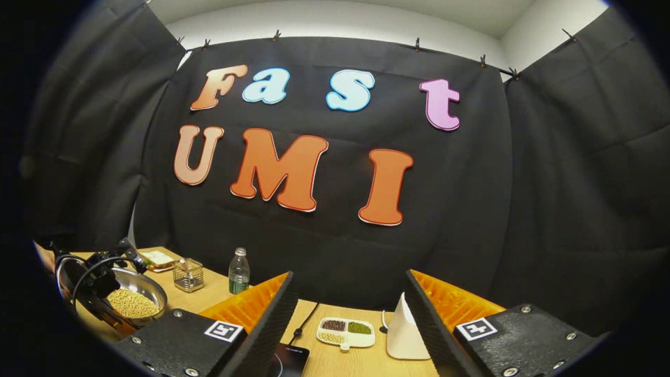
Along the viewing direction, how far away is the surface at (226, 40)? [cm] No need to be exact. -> 122 cm.
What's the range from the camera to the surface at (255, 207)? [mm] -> 786 mm.
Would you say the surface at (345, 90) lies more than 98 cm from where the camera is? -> No.
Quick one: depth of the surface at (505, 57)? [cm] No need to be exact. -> 109 cm.
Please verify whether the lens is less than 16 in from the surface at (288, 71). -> No.
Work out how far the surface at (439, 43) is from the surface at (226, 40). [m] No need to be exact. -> 1.49 m.
